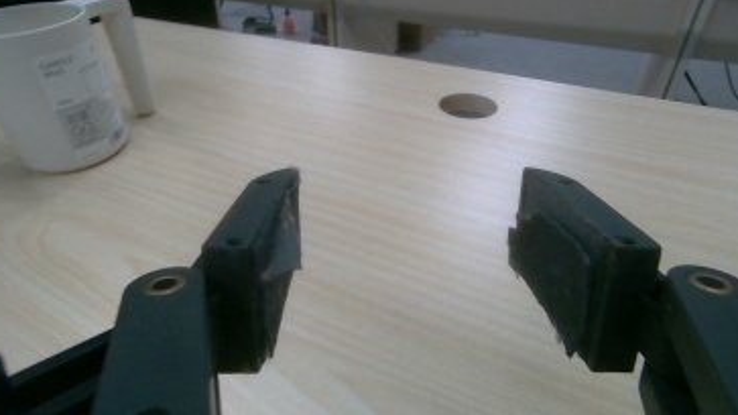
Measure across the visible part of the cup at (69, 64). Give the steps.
Actual size ~ 11.2 cm
Edge pixels: (31, 5), (122, 145)
Size in the image = sqrt((122 - 31)**2 + (145 - 5)**2) = 167 px
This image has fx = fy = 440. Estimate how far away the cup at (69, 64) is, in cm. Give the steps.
Depth = focal length * actual size / size in the image = 440 * 11.2 / 167 = 29.5 cm
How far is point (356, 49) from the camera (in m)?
1.92
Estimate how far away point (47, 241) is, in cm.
25.0
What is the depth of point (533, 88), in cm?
40.8
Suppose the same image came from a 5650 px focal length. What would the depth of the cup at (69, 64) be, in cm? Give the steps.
Depth = focal length * actual size / size in the image = 5650 * 11.2 / 167 = 378.9 cm
